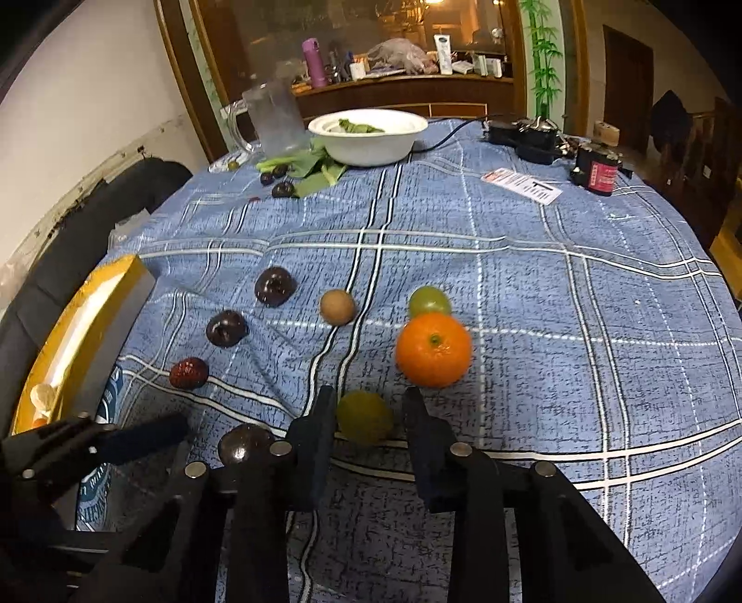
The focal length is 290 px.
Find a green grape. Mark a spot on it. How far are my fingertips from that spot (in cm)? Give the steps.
Where the fingertips would meet: pixel (368, 398), depth: about 12.9 cm
Green grape: pixel (429, 301), depth: about 14.6 cm
Ahead = object depth - fingertip depth = 14.6 - 12.9 = 1.7 cm
Right of the fingertips: about 3.2 cm
Down from the fingertips: about -4.6 cm
Distance = sqrt(ahead^2 + right^2 + down^2) = sqrt(1.7^2 + 3.2^2 + (-4.6)^2) = 5.9 cm
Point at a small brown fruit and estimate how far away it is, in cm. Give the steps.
Position in the image: (337, 306)
Opposite edges: (318, 307), (356, 307)
Span in pixels = 356 - 318 = 38 px
Physical span: about 2.2 cm
Distance = focal length * physical span / span in pixels = 290 * 2.2 / 38 = 16.8 cm
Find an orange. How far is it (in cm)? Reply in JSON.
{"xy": [434, 350], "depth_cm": 11.9}
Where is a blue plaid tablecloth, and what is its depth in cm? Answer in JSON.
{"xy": [580, 325], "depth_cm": 13.8}
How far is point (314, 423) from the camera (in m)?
0.09
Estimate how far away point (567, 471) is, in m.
0.09
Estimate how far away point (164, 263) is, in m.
0.26
